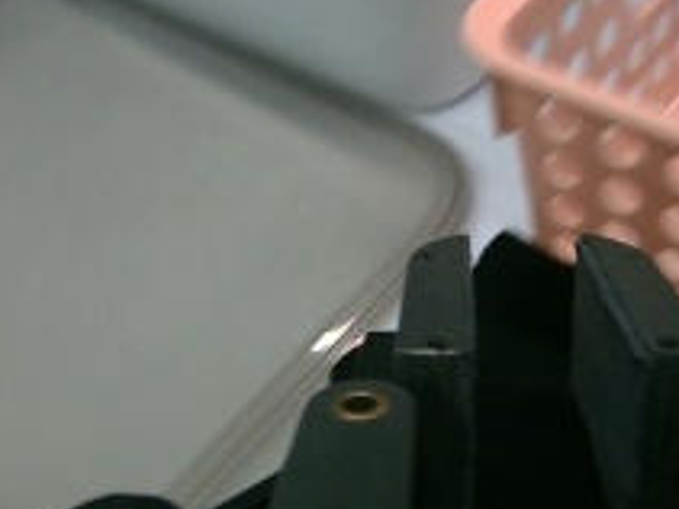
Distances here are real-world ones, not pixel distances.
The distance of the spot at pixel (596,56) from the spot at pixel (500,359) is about 8.3 cm.
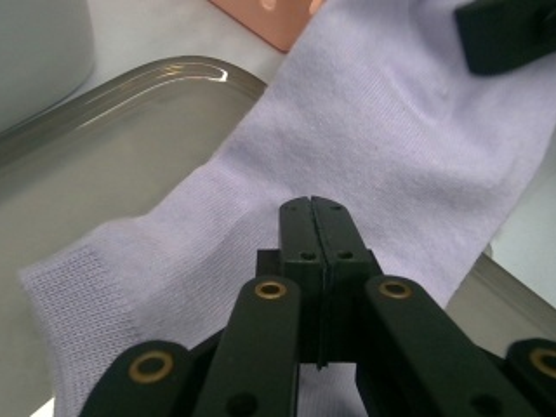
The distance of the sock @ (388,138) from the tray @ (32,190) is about 10.9 cm.
